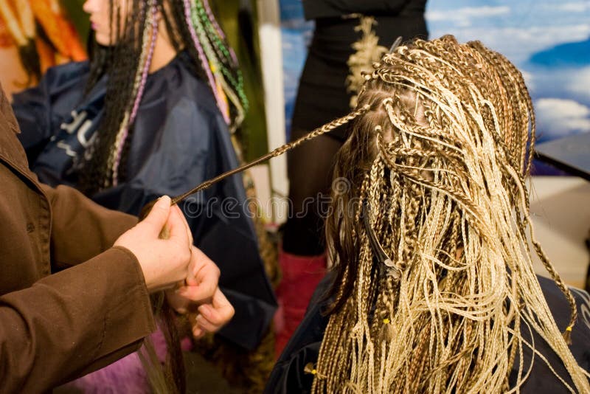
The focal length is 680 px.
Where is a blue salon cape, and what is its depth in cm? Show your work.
Position in the image: (158, 170)
Edges: (52, 68), (276, 302)
Size in the image = sqrt((276 - 52)^2 + (302 - 68)^2) = 324 px
Physical size: about 68.0 cm
Depth = focal length * physical size / size in the image = 680 * 68.0 / 324 = 142.7 cm
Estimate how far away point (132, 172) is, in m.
1.372
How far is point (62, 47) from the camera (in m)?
1.715
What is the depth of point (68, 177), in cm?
146.1
